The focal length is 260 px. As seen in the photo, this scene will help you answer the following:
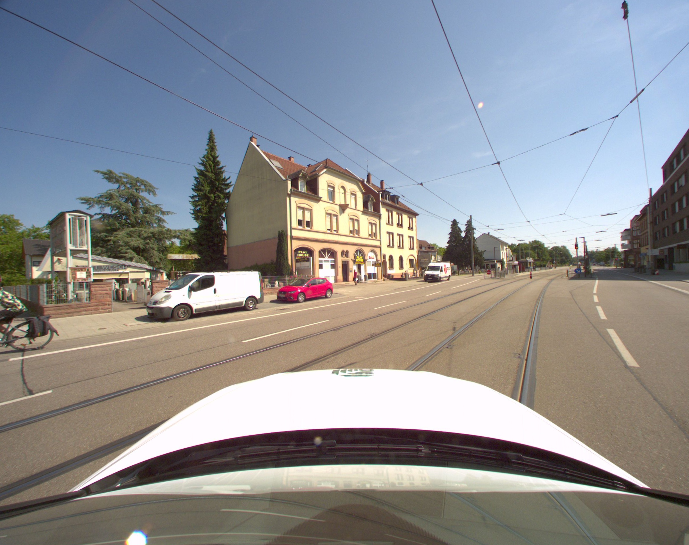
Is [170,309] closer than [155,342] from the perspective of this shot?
No

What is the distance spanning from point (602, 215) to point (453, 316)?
1837 inches

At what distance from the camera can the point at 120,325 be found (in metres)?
9.62

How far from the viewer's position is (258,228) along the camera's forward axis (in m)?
27.5

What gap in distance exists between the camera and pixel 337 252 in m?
29.5

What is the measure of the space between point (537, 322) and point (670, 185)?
57.5 m

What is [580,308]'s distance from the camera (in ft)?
30.4

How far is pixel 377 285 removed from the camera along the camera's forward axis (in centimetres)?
2916

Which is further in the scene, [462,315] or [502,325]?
[462,315]

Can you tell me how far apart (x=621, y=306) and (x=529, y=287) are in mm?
11402

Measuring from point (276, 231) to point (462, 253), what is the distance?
65677 mm

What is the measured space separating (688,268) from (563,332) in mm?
42024

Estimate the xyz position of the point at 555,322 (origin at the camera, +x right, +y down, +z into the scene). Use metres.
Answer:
(5.70, 1.40, 7.13)

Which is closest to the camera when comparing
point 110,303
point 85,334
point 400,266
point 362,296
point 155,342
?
point 155,342

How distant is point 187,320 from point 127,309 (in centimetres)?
631

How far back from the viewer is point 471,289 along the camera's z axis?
20.1m

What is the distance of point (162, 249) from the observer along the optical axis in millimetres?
54365

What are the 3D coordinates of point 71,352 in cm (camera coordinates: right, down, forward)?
(-661, 192, 613)

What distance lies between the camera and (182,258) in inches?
2910

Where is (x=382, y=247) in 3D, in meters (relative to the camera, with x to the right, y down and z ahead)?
(4.74, -3.26, 36.96)

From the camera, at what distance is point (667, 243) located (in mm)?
43285

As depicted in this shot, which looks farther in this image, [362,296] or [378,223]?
[378,223]

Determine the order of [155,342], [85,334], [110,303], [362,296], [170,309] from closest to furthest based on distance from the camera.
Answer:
[155,342], [85,334], [170,309], [110,303], [362,296]
